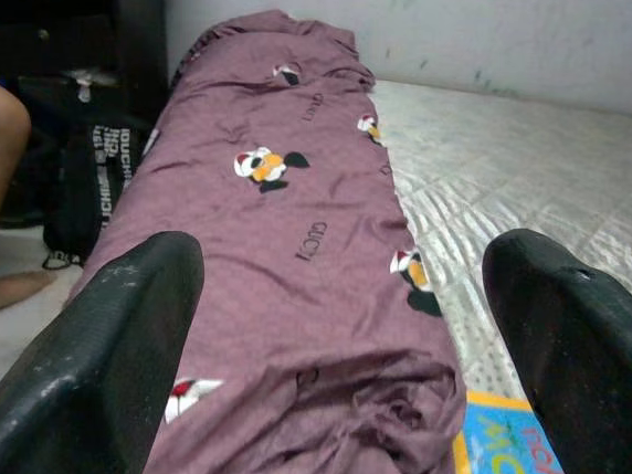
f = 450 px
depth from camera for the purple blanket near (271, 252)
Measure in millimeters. about 595 mm
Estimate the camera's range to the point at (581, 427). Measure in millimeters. about 68 mm
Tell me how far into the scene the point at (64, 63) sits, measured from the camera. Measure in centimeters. about 96.9 cm
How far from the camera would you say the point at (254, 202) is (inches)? about 27.4 in
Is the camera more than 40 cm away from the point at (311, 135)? yes
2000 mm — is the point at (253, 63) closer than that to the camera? yes
